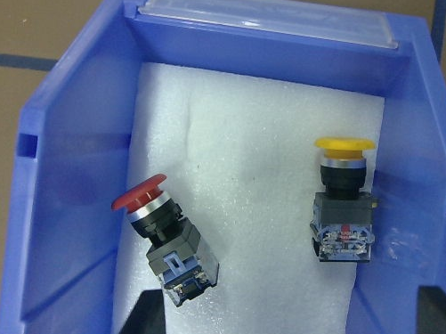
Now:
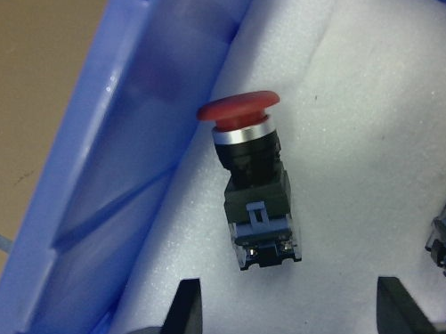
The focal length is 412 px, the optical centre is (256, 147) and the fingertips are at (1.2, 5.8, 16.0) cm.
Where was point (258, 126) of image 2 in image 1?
[156, 200]
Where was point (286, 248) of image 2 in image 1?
[203, 279]
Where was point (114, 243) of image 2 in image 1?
[78, 313]
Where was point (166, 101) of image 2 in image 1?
[87, 204]
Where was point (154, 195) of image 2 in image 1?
[105, 273]
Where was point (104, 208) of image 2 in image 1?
[57, 290]
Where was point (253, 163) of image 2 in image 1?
[159, 227]
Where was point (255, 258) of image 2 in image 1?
[185, 295]
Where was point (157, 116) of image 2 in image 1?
[81, 216]
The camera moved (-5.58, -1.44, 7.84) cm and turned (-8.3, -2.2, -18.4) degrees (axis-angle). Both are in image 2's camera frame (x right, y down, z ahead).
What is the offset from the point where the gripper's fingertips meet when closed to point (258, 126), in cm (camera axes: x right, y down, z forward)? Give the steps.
Same point in image 1: (156, 200)
Lens distortion: small
With the camera's turn undone = (156, 200) rotated by (8.3, 2.2, 18.4) degrees = (171, 110)
Shift in x = 171 - 258 = -87 px
Pixels from centre = 171 - 256 = -85 px
Depth = (focal length × move right - pixels from centre × move ahead) / shift = (412 × (-5.58) - (-85) × 7.84) / (-87) = (-2298.96 - (-666.4)) / (-87) = -1632.56 / (-87) = 18.8 cm
Right of the camera = (x - centre x) × depth / focal length = (258 - 256) × 18.8 / 412 = 0.1 cm
Down from the camera = (y - centre y) × depth / focal length = (126 - 147) × 18.8 / 412 = -1.0 cm
From the fingertips = (right, down, depth) - fingertips = (0.1, -1.0, 18.8) - (1.2, 5.8, 16.0) = (-1.1, -6.8, 2.8) cm
Would the fingertips close on that exact spot? no
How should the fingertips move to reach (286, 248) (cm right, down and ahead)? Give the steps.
Same point in image 1: (203, 279)
Lens distortion: small
With the camera's turn undone = (203, 279) rotated by (8.3, 2.2, 18.4) degrees = (192, 196)
Shift in x = 192 - 286 = -94 px
Pixels from centre = 192 - 256 = -64 px
Depth = (focal length × move right - pixels from centre × move ahead) / shift = (412 × (-5.58) - (-64) × 7.84) / (-94) = (-2298.96 - (-501.76)) / (-94) = -1797.2 / (-94) = 19.1 cm
Right of the camera = (x - centre x) × depth / focal length = (286 - 256) × 19.1 / 412 = 1.4 cm
Down from the camera = (y - centre y) × depth / focal length = (248 - 147) × 19.1 / 412 = 4.7 cm
From the fingertips = (right, down, depth) - fingertips = (1.4, 4.7, 19.1) - (1.2, 5.8, 16.0) = (0.2, -1.1, 3.1) cm
Would the fingertips close on that exact spot? no
